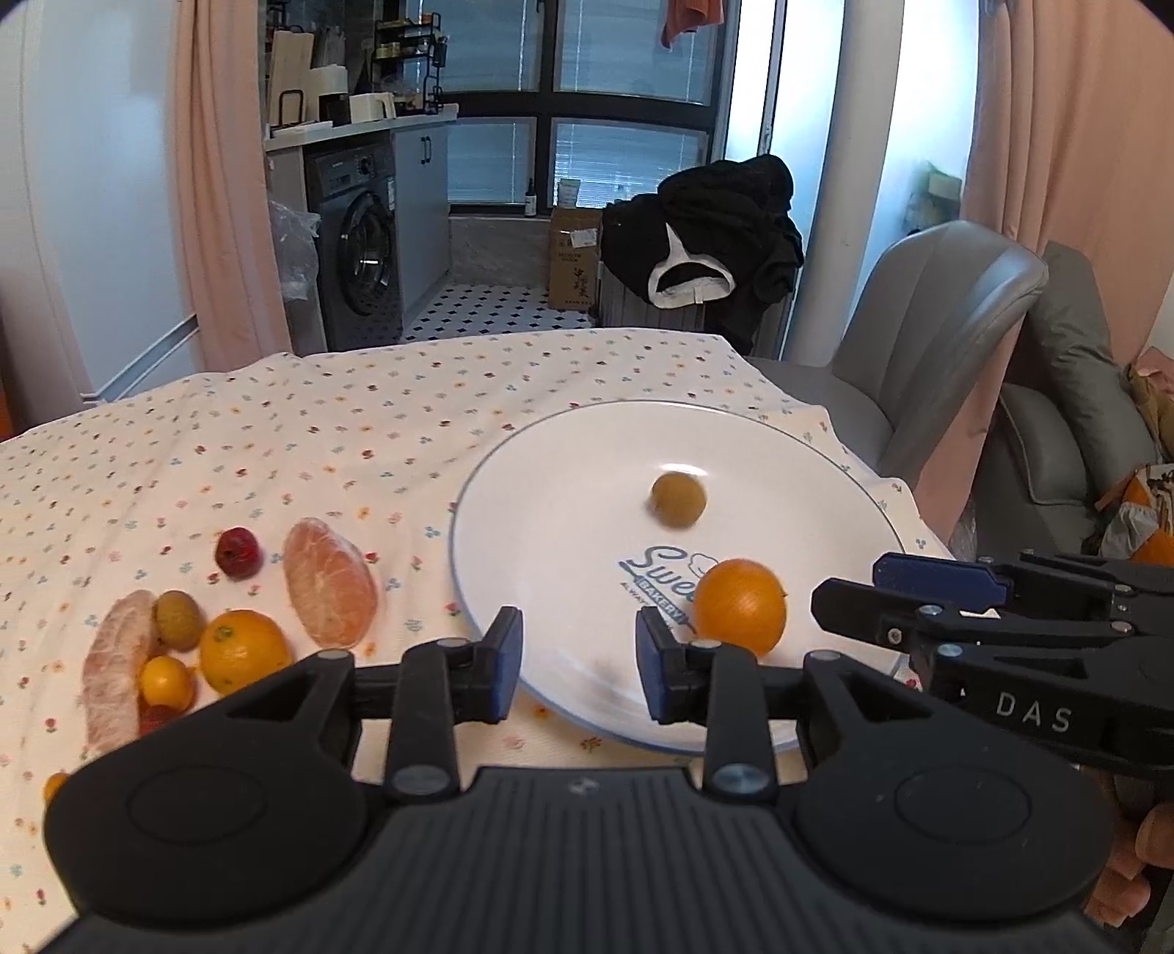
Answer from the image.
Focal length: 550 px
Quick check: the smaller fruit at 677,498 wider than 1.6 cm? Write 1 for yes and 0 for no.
1
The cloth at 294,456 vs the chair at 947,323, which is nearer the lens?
That's the cloth.
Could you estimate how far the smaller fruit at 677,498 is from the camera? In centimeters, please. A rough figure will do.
It's roughly 27 cm from the lens.
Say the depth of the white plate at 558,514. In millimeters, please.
Maybe 265 mm.
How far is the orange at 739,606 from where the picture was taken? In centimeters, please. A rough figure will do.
The orange at 739,606 sits about 20 cm away.
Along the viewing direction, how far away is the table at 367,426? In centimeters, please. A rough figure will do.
The table at 367,426 sits about 34 cm away.
